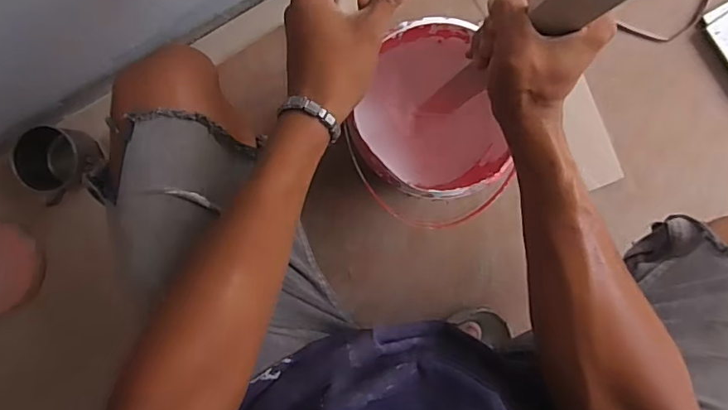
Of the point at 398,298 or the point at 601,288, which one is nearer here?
the point at 601,288

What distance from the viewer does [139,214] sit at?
40.5cm

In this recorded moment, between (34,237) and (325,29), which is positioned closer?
(325,29)

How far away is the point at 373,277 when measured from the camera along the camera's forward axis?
2.411 feet

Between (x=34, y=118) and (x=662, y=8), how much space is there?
853 millimetres

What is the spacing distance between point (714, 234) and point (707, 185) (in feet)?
1.033

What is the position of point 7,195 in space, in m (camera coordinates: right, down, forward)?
(-0.564, -0.014, 0.751)

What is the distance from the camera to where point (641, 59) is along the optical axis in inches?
27.73

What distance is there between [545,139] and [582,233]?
0.234 feet

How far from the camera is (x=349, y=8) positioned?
1.196 ft

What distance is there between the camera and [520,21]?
13.33 inches

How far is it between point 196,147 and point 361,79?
0.500 ft

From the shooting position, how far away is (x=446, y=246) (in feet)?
2.423

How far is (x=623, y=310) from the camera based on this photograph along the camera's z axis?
1.248ft

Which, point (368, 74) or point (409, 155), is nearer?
point (368, 74)

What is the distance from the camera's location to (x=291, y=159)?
0.350 meters

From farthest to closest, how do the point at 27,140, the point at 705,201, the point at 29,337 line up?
the point at 29,337
the point at 705,201
the point at 27,140

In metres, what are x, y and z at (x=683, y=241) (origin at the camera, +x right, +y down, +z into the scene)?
(0.276, 0.030, 0.481)

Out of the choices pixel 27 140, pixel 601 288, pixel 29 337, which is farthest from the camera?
pixel 29 337

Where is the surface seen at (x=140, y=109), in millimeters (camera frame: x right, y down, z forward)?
(-186, -79, 403)

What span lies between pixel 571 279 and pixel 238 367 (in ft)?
0.796

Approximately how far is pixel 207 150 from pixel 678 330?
0.410 m

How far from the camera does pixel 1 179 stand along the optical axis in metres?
0.735
